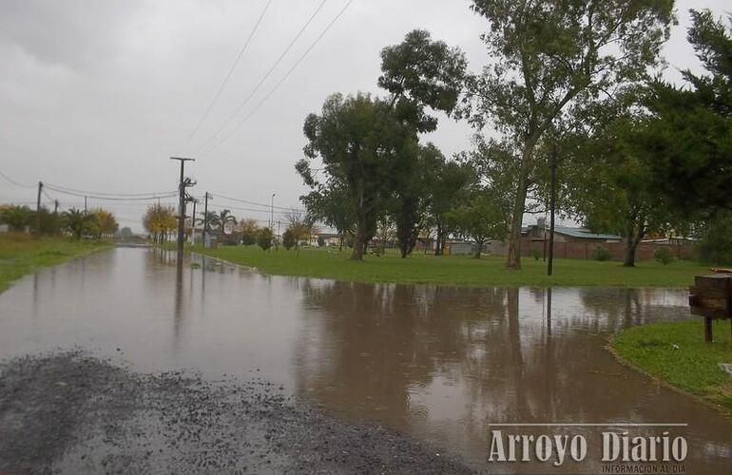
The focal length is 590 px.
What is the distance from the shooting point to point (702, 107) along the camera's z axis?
9312 millimetres

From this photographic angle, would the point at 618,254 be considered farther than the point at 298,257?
Yes

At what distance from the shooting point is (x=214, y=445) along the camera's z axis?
4.77 meters

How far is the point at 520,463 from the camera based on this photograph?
4.73 metres

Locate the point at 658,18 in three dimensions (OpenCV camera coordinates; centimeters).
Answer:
(1463, -1096, 2970)

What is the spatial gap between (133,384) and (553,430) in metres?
4.48

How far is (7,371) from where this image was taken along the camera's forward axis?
22.6ft

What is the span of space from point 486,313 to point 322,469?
10.7m

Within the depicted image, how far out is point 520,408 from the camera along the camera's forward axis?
631 centimetres

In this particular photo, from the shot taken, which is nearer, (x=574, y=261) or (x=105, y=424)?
(x=105, y=424)

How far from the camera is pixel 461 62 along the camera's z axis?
3716 cm

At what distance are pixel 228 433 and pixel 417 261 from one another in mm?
42492

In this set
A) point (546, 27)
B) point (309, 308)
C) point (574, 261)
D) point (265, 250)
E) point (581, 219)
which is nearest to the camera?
point (309, 308)

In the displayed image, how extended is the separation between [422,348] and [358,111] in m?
30.3

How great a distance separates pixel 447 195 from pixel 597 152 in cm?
3176

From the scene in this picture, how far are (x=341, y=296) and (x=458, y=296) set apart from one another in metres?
3.74

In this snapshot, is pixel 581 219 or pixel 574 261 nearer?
pixel 581 219

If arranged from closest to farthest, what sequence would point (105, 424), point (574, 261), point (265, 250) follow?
1. point (105, 424)
2. point (574, 261)
3. point (265, 250)

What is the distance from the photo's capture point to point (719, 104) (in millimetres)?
9867

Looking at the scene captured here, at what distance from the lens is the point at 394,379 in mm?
7473

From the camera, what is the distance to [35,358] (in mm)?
7680

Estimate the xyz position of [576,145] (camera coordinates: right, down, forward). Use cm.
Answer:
(1104, -481, 3112)

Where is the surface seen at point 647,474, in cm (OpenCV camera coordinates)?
(217, 183, 458)
